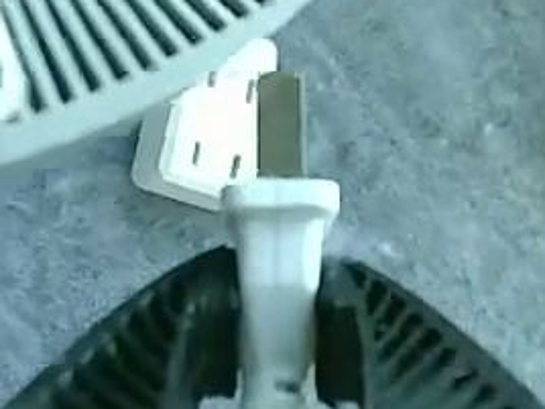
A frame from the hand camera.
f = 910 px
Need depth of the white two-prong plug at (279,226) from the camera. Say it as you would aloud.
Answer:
Twelve centimetres.
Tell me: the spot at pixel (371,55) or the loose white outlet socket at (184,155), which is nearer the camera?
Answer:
The loose white outlet socket at (184,155).
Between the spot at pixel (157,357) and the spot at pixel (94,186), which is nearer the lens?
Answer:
The spot at pixel (157,357).
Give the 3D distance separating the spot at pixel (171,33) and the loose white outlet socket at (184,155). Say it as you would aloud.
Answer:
Thirteen centimetres.
